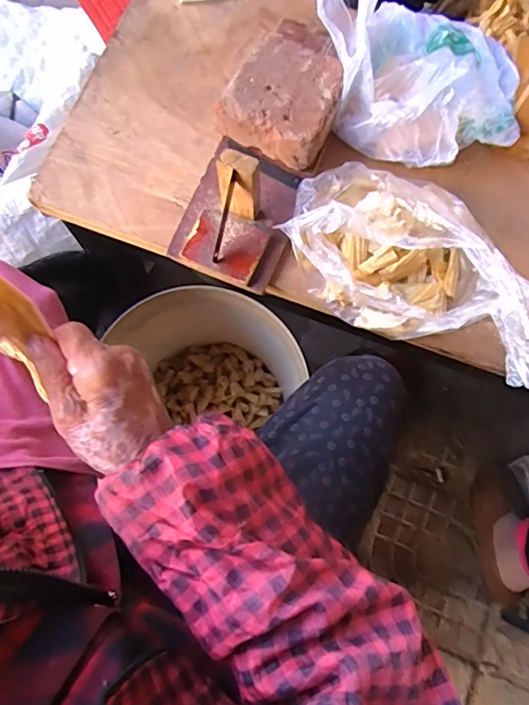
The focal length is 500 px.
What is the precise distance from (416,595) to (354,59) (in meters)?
0.859

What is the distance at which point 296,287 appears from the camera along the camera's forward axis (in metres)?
0.554

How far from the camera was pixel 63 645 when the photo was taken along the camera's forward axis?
0.283 meters

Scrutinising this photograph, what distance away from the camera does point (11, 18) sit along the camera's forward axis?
1.223 meters

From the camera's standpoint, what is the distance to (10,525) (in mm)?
435

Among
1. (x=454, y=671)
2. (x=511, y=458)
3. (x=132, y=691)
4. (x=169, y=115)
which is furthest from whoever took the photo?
(x=511, y=458)

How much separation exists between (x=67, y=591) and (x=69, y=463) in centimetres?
25.0

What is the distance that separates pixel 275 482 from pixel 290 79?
0.438 m

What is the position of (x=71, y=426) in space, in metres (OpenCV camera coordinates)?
(-0.113, 0.044, 0.292)

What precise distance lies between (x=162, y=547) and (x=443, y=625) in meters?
0.810

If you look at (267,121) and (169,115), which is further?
(169,115)

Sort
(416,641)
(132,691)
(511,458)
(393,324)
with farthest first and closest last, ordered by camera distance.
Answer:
(511,458) → (393,324) → (416,641) → (132,691)

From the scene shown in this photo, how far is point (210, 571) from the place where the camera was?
0.271 m

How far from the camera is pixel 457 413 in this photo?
38.49 inches

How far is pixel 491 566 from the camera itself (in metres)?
0.902

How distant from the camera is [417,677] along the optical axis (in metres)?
0.282

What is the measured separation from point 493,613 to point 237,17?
1040mm

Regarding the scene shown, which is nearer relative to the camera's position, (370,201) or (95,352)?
(95,352)

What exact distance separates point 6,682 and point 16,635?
0.023 meters

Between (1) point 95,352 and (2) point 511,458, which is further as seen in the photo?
(2) point 511,458

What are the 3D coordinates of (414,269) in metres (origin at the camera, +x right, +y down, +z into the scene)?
(0.161, -0.089, 0.534)

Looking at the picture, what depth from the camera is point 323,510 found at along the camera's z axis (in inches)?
18.23

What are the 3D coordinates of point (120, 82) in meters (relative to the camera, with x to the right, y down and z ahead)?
(-0.178, -0.335, 0.618)
